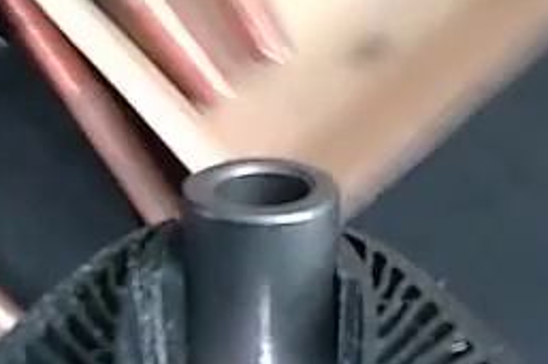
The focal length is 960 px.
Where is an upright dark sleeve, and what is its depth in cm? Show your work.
Location: (263, 352)
Edges: (188, 324), (337, 318)
Apparent size = √((337 − 188)² + (324 − 318)²) = 149 px
Actual size ≈ 1.9 cm
Distance = focal length × actual size / apparent size = 960 × 1.9 / 149 = 12.2 cm
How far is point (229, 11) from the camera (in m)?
0.244
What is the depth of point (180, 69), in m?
0.239
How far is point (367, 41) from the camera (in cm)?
25.8
